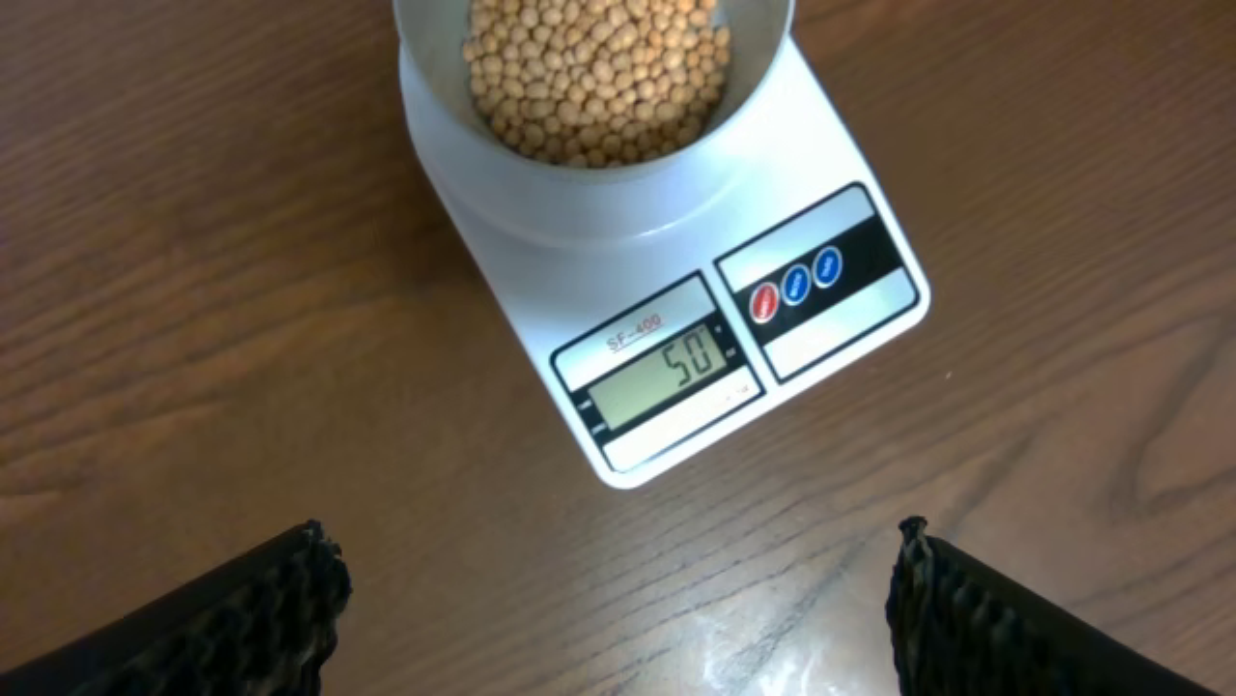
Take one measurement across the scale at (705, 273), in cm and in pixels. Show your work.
Physical size: about 15.1 cm
Edge pixels: (491, 285), (826, 97)
Size in the image = sqrt((826 - 491)^2 + (285 - 97)^2) = 384 px
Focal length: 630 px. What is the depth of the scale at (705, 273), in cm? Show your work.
Distance = focal length * physical size / size in the image = 630 * 15.1 / 384 = 24.8 cm
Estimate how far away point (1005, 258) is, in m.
0.27
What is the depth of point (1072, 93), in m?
0.27
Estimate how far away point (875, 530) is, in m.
0.26
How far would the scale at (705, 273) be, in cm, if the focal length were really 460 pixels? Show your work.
Distance = focal length * physical size / size in the image = 460 * 15.1 / 384 = 18.1 cm
